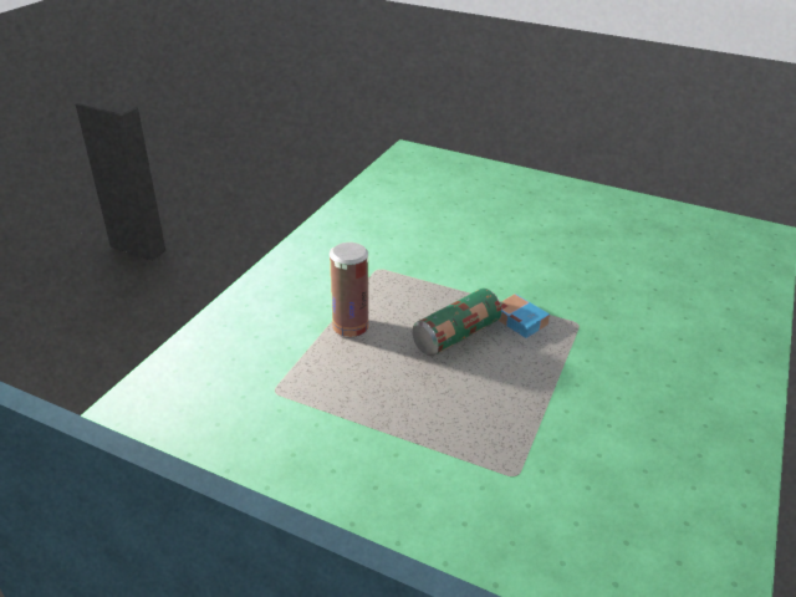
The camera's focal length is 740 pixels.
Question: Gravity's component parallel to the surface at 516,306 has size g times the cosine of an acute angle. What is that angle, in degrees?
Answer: 90

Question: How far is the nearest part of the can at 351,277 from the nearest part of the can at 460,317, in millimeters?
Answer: 69

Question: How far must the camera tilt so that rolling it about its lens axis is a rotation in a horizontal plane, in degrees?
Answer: 54

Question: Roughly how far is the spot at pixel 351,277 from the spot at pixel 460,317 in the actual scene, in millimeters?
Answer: 163

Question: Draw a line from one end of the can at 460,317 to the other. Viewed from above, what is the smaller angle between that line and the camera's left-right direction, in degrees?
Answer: 40

